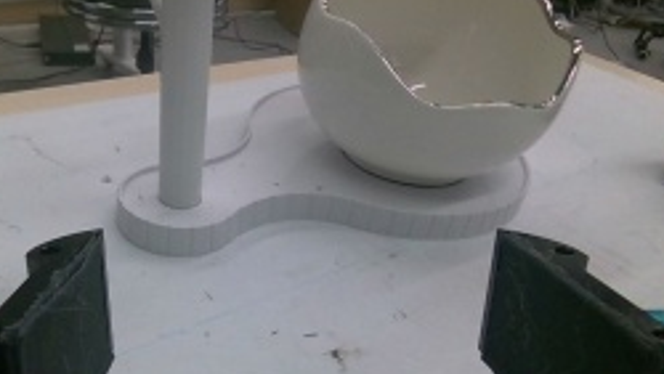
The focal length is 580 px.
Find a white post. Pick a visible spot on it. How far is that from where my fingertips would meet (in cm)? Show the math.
Where the fingertips would meet: pixel (296, 300), depth ≈ 11.4 cm
White post: pixel (187, 35), depth ≈ 22.4 cm
Forward = object depth - fingertip depth = 22.4 - 11.4 = 11.0 cm
Right of the fingertips ≈ -3.3 cm
Down from the fingertips ≈ -9.6 cm
Distance = √(forward² + right² + down²) = √(11.0² + (-3.3)² + (-9.6)²) = 15.0 cm
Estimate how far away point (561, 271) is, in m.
0.089
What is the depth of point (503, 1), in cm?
31.1
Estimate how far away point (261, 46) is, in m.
2.369
